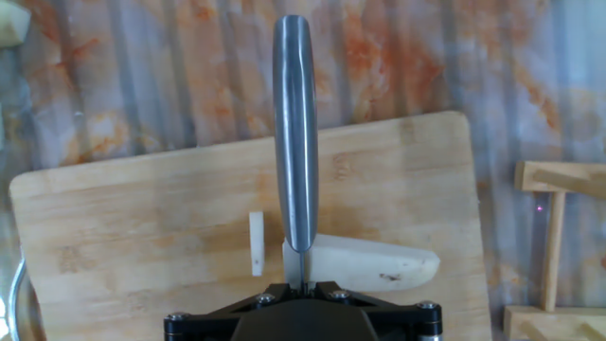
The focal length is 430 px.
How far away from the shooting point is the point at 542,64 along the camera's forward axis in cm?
31.6

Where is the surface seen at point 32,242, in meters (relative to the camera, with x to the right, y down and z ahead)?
(-0.203, 0.049, 0.317)

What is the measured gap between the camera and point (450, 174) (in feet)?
1.013

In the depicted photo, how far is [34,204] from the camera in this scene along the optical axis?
314 millimetres

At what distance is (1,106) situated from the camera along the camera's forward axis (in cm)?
32.4

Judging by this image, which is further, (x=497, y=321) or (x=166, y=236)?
(x=497, y=321)

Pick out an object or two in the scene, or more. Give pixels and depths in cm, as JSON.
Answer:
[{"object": "thin cut slice", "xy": [256, 243], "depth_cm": 29.0}, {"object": "white radish", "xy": [368, 262], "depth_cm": 25.4}, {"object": "knife", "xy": [295, 142], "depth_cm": 16.1}, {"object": "bamboo cutting board", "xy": [124, 218], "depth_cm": 31.5}]

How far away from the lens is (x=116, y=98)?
1.058 ft

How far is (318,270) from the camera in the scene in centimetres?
25.3

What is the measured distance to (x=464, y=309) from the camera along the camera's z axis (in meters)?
0.319

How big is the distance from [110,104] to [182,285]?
146 mm

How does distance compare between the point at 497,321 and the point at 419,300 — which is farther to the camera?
the point at 497,321

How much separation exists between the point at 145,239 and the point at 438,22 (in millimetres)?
268

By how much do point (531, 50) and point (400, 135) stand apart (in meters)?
0.117

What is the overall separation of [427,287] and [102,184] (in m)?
0.250

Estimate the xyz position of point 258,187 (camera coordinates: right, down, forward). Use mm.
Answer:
(-35, 8, 311)

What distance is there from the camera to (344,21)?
1.032 feet
